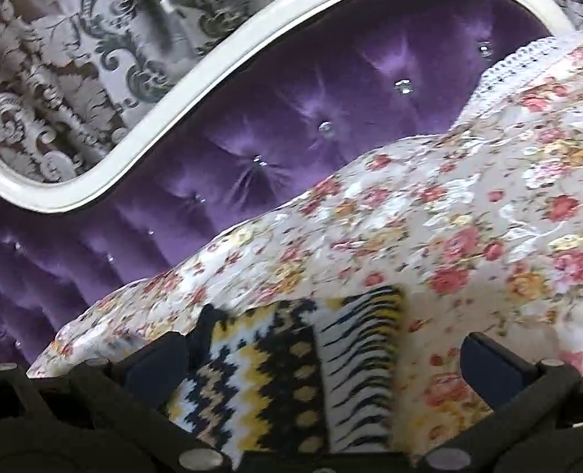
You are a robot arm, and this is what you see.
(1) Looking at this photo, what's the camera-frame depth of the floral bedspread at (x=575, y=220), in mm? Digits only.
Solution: 196
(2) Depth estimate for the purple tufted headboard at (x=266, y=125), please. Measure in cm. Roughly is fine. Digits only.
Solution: 44
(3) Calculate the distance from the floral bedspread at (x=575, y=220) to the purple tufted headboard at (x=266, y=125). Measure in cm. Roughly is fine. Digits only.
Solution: 32
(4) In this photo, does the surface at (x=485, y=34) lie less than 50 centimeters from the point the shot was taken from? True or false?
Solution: True.
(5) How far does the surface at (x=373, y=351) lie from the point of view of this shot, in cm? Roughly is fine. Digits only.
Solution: 20
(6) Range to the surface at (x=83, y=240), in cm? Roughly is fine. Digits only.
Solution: 57
